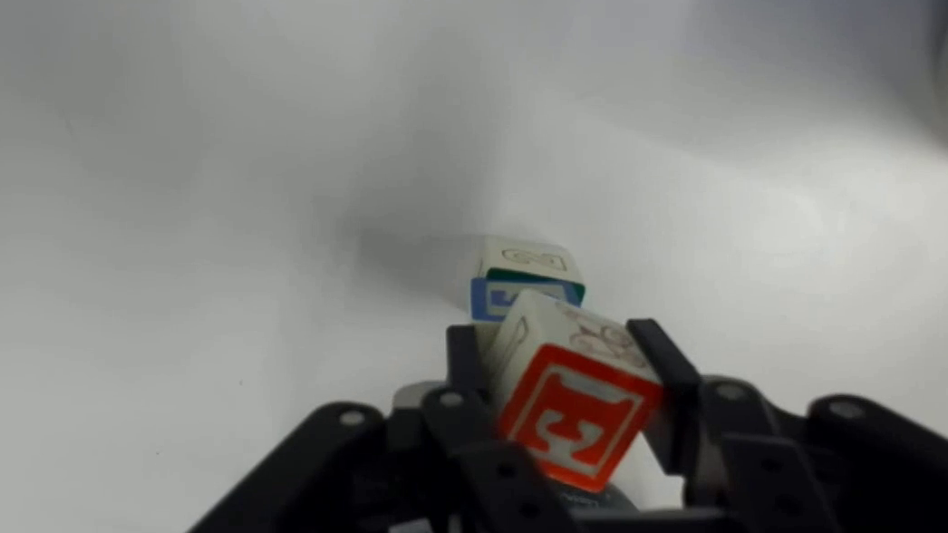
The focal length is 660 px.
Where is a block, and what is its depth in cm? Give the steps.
Position in the image: (577, 399)
Edge pixels: (498, 343), (637, 435)
Apparent span = sqrt((637 - 498)**2 + (435 - 343)**2) = 167 px
True span ~ 3.6 cm
Depth = focal length * true span / apparent span = 660 * 3.6 / 167 = 14.2 cm
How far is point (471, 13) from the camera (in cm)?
19.7
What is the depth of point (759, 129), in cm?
20.9
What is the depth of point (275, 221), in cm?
22.4
